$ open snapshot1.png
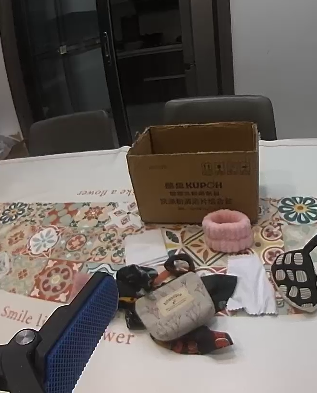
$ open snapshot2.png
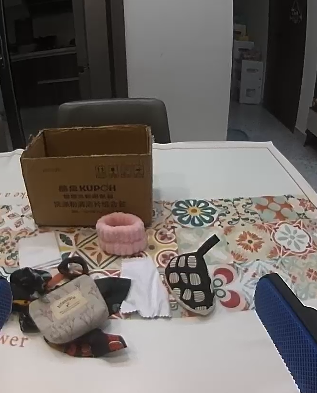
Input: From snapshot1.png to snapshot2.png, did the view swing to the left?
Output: No.
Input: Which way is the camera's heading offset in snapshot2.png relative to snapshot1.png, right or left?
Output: Right.
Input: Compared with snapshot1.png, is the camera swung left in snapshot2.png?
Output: No.
